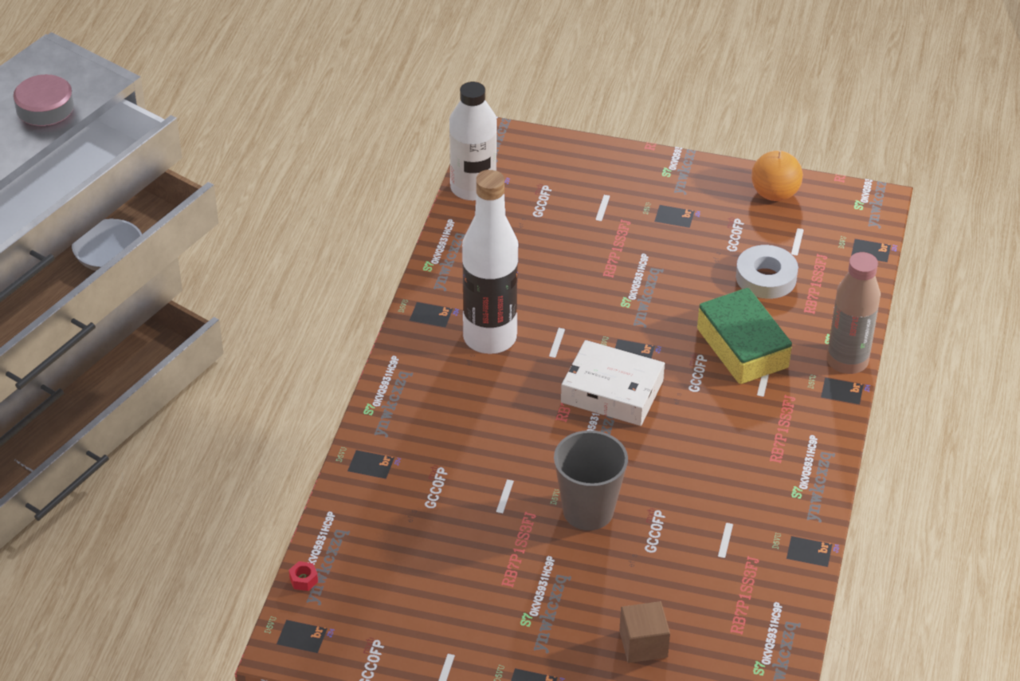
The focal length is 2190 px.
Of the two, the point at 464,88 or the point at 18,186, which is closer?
the point at 464,88

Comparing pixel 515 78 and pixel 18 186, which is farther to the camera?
pixel 515 78

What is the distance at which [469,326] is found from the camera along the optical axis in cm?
243.2

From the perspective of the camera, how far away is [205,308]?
3.675m

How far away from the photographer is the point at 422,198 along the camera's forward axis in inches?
152.49

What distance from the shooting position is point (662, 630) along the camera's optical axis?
2127mm

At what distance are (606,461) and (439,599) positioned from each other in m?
0.227

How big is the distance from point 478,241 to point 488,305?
0.284 ft

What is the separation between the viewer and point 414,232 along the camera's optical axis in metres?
3.811

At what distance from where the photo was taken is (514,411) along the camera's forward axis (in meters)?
2.385

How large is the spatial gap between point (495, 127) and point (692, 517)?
56.4 cm

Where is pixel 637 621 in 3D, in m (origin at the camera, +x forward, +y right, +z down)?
(2.135, 0.124, 0.274)

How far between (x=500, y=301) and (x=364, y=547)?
0.324 m

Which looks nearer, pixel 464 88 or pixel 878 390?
pixel 464 88

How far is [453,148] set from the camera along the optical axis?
8.494ft

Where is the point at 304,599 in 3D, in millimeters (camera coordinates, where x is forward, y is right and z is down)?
(2202, -206, 260)

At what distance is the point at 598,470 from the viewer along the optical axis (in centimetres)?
228.1

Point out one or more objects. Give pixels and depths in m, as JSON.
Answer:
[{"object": "nut", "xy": [300, 570], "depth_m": 2.219}, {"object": "cup", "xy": [590, 477], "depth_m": 2.288}]
